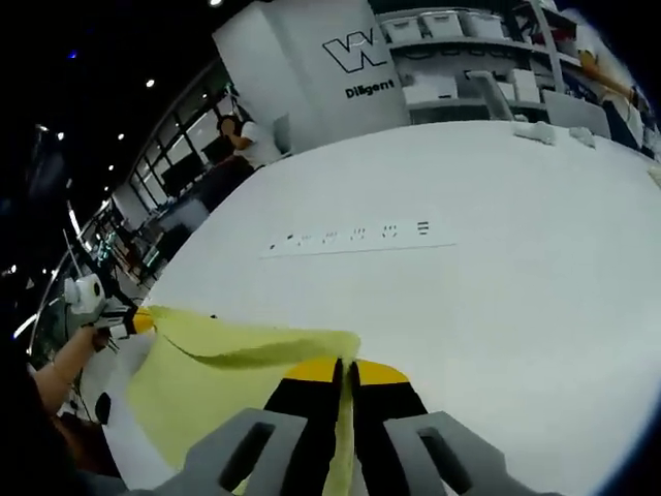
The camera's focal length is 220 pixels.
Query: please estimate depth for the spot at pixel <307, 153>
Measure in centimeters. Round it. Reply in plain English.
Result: The camera sees the spot at pixel <307, 153> at a depth of 77 cm.
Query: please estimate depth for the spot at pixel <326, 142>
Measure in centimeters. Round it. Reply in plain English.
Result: The camera sees the spot at pixel <326, 142> at a depth of 225 cm.
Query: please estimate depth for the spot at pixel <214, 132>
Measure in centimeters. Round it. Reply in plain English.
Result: The camera sees the spot at pixel <214, 132> at a depth of 273 cm.
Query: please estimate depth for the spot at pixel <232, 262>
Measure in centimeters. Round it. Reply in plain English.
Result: The camera sees the spot at pixel <232, 262> at a depth of 36 cm.
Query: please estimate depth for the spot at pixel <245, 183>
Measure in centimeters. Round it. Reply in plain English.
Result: The camera sees the spot at pixel <245, 183> at a depth of 82 cm.
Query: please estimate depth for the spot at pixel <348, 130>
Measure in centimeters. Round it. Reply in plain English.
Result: The camera sees the spot at pixel <348, 130> at a depth of 212 cm.
